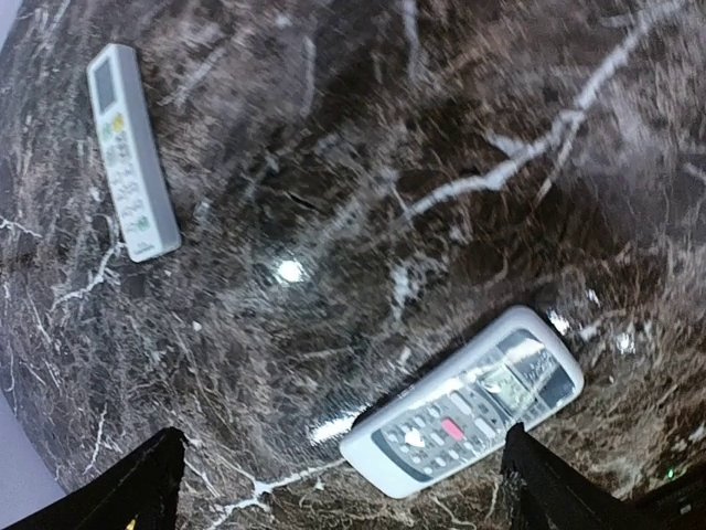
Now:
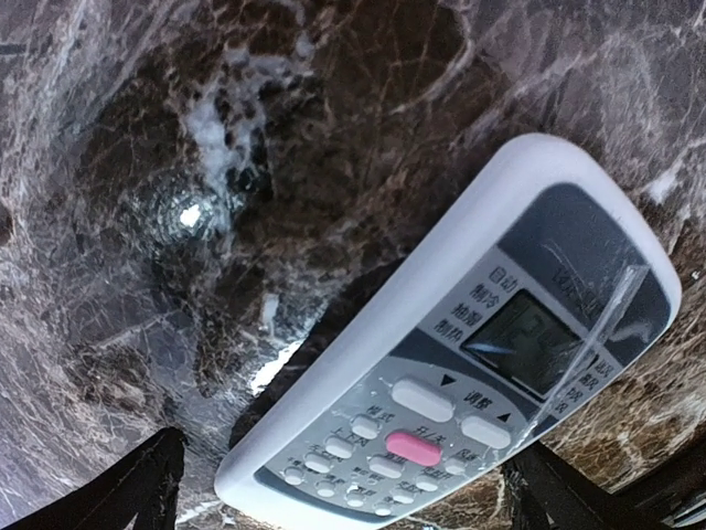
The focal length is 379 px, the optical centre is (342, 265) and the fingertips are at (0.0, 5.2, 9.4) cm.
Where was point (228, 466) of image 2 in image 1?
[356, 429]
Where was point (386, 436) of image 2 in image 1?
[442, 419]
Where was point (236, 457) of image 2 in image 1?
[364, 424]
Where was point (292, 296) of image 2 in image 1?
[417, 351]
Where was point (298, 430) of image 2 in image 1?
[404, 408]
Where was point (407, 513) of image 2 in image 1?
[439, 478]
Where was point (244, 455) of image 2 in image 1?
[371, 421]
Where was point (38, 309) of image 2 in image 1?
[270, 328]
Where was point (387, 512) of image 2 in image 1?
[430, 472]
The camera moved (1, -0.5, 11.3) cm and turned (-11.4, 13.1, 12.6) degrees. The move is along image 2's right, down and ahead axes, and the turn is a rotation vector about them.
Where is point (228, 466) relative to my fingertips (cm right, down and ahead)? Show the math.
Match in image 1: (356, 429)
Lens distortion: large, but it has little effect on this depth
With the camera's turn undone = (356, 429) rotated by (11.4, -13.1, -12.6) degrees = (297, 350)
Parallax in y = 350 − 466 = -116 px
Pixels from centre = 350 − 265 = 85 px
Depth = (focal length × move down − pixels from centre × move ahead) ÷ parallax = (379 × (-0.5) − 85 × 11.3) ÷ (-116) = (-189.5 − 960.5) ÷ (-116) = -1150 ÷ (-116) = 9.9 cm
Right of the camera ≈ -3.4 cm
Down from the camera ≈ 6.0 cm
Offset = (right, down, depth) − fingertips = (-3.4, 6.0, 9.9) − (0.0, 5.2, 9.4) = (-3.4, 0.8, 0.5) cm
Between the fingers? maybe
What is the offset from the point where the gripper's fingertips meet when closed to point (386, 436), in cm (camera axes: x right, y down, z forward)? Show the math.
Match in image 1: (442, 419)
Lens distortion: too large to triangulate
Estimated depth ≈ 7.5 cm
Right of the camera ≈ 0.9 cm
Down from the camera ≈ 3.7 cm
Offset = (right, down, depth) − fingertips = (0.9, 3.7, 7.5) − (0.0, 5.2, 9.4) = (0.9, -1.5, -1.9) cm
Between the fingers? no
